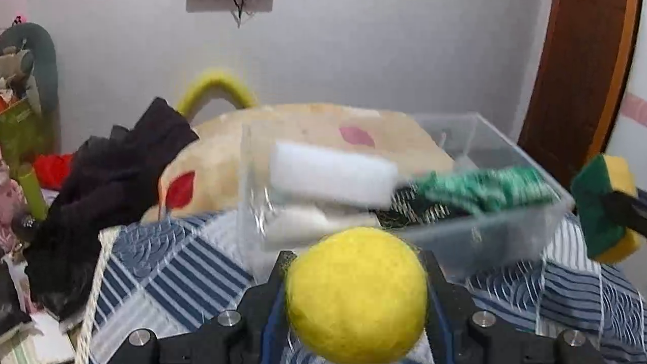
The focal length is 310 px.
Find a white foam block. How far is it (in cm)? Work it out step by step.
Location: (307, 171)
Edges: (269, 165), (395, 186)
Size in pixels = √((395 - 269)² + (186 - 165)²) = 128 px
Real size ≈ 7.5 cm
Distance from the camera = focal length × real size / size in pixels = 310 × 7.5 / 128 = 18.2 cm
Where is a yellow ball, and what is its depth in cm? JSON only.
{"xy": [358, 288], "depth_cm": 8.2}
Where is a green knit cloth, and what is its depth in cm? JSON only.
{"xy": [480, 192], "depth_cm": 22.6}
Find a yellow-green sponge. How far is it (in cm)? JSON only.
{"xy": [610, 243], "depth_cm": 14.0}
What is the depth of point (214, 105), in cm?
137.7
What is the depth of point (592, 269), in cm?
24.4
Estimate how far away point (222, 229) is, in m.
0.25
